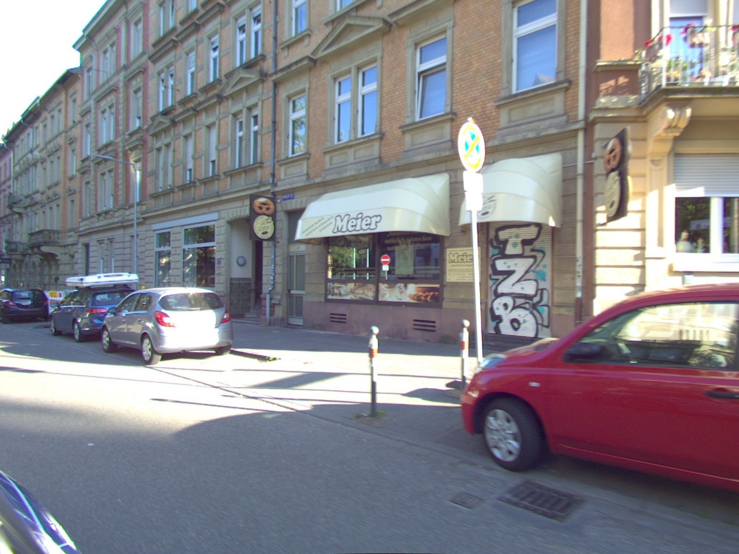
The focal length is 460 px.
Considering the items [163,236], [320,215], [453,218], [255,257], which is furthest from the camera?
[163,236]

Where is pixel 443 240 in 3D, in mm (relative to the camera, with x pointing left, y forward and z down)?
(-1719, 10570, -813)

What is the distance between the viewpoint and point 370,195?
10777mm

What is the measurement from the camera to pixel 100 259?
28129mm

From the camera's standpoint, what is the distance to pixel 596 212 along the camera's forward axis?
27.1ft

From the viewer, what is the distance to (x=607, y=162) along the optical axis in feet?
25.9

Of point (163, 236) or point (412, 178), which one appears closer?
point (412, 178)

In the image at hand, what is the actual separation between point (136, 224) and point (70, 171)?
43.6 feet

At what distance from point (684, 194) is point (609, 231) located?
157 cm

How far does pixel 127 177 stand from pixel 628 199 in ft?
81.6

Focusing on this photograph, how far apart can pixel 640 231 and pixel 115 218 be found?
84.7 ft

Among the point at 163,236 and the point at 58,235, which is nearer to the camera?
the point at 163,236

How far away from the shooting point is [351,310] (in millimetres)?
12623

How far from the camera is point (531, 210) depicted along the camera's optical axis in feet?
26.2

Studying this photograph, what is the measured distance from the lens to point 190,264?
20.6 metres

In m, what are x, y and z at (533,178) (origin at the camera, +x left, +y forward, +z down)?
(-2.98, 8.19, -1.72)

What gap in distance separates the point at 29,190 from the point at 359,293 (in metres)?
42.1

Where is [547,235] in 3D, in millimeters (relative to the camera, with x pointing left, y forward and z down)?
(-3506, 8911, -804)

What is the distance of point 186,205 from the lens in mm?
19392

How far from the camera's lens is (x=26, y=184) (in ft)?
141

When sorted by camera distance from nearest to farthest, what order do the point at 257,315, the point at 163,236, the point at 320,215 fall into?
the point at 320,215, the point at 257,315, the point at 163,236

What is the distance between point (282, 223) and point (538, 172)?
8.95 meters

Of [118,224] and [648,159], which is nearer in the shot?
[648,159]
